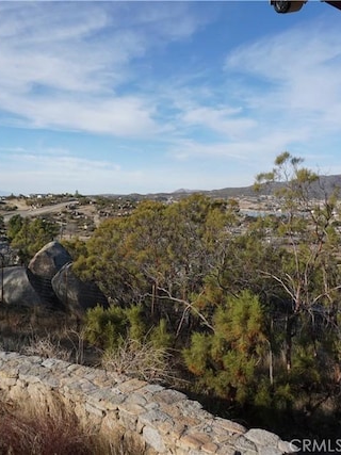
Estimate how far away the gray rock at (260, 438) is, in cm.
309.3
